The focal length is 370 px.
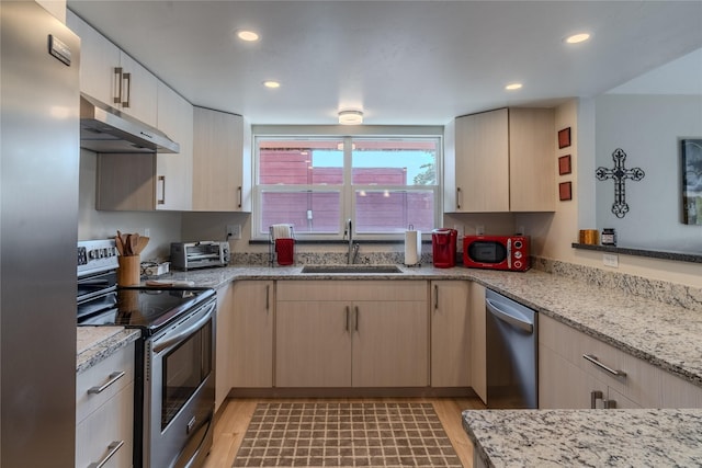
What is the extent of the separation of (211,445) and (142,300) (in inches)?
36.0

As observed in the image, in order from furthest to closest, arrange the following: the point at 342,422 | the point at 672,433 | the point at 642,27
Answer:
the point at 342,422 → the point at 642,27 → the point at 672,433

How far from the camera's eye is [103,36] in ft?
5.69

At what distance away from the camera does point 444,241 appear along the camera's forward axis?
9.73 ft

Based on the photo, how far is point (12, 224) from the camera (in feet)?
2.18

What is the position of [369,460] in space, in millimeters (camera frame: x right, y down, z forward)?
(94, 1183, 1928)

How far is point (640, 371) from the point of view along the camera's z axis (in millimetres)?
1131

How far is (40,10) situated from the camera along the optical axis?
74cm

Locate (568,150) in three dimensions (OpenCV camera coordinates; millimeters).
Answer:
(1549, -593, 2633)

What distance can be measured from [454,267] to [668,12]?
1.94 metres

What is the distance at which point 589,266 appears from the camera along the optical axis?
235 cm

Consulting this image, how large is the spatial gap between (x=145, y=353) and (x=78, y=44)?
989 mm

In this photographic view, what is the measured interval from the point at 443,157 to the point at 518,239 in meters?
1.01

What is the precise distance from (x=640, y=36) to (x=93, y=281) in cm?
287

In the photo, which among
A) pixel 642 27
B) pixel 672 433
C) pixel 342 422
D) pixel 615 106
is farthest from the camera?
pixel 615 106

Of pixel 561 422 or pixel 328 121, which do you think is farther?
pixel 328 121

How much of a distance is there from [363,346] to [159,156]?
6.02ft

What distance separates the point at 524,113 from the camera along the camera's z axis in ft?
9.12

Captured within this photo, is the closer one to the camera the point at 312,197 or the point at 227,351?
the point at 227,351

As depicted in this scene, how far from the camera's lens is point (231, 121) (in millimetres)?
2908

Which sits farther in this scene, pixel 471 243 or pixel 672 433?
pixel 471 243

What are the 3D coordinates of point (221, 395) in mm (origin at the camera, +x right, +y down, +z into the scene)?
(-816, 1013, 2324)

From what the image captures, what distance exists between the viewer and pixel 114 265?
208cm
